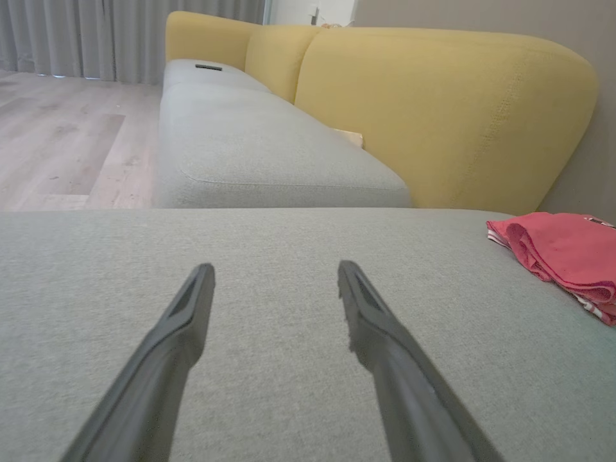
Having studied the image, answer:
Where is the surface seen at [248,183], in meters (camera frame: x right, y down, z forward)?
(-0.113, -0.089, 0.583)

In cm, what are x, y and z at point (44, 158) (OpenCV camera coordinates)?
(-113.2, -31.9, 122.5)

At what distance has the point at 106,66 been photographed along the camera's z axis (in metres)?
2.94

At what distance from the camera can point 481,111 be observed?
0.67 meters

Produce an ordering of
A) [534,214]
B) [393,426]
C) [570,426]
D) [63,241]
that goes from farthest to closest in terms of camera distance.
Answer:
[534,214] → [63,241] → [570,426] → [393,426]

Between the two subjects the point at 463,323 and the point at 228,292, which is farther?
the point at 463,323

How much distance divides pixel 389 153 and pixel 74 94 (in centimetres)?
256.9

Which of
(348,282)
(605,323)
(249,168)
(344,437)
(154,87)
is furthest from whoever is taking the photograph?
(154,87)

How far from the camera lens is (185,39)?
238.6cm

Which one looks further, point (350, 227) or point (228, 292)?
point (350, 227)

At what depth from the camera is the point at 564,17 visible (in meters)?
0.82

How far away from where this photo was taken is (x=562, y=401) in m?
0.23

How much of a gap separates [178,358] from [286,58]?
1.85 m

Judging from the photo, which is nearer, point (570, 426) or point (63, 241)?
point (570, 426)

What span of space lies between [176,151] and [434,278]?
0.56 m

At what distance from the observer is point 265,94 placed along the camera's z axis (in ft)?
4.60

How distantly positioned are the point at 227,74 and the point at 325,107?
2.560ft

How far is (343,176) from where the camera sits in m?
0.68

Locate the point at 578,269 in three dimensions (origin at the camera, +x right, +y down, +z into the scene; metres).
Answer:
(0.307, 0.044, 0.376)

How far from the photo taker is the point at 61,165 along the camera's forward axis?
118.8 cm

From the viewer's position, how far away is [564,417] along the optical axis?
224 mm

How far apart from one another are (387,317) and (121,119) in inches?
92.03

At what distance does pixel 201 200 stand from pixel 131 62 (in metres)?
3.38
